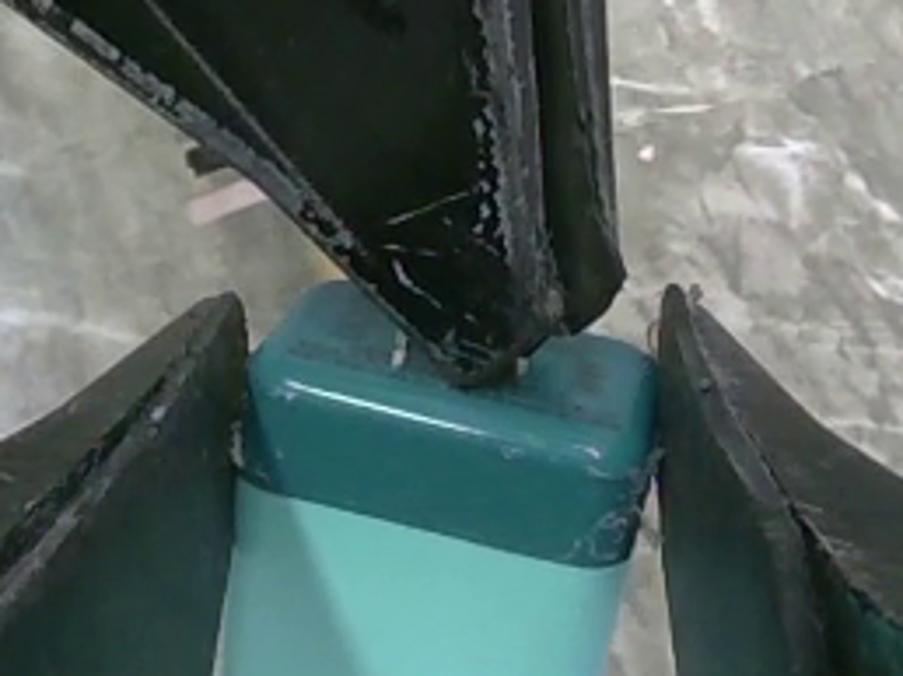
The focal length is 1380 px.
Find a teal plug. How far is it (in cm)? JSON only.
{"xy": [435, 534], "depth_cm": 13.4}
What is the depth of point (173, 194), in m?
0.338
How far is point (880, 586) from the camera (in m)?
0.074
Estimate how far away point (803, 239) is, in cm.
35.9
